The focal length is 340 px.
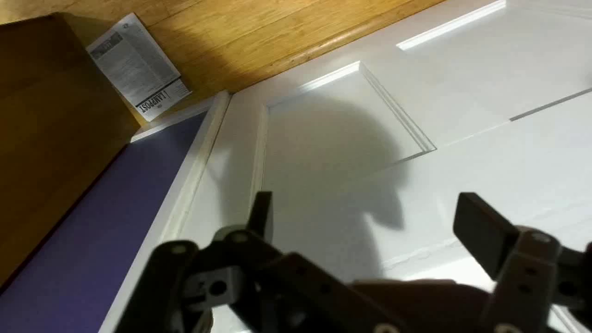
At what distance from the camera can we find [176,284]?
3.66 inches

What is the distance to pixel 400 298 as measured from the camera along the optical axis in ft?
0.299

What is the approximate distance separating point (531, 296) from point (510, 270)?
0.011 m

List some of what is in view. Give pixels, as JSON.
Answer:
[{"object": "white door", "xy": [467, 170]}, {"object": "printed sheet", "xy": [134, 70]}, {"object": "wooden floor", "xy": [259, 37]}]

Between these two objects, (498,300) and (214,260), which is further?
(214,260)

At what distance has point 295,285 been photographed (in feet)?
0.282

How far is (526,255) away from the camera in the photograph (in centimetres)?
10.1

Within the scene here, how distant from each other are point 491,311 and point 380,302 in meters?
0.026

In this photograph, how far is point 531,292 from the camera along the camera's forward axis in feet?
0.273

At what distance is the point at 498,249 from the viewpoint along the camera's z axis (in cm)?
12.6

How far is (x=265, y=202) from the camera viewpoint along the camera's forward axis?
0.481 feet

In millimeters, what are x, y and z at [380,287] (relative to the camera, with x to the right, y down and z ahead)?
(24, 35, 98)

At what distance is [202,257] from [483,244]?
108 millimetres

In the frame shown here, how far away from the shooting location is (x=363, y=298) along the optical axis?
8.0cm

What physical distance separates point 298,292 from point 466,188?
1.062 ft

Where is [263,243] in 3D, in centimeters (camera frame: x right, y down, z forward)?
(-1.2, 2.5, 11.3)

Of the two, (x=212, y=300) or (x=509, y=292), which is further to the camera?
(x=212, y=300)
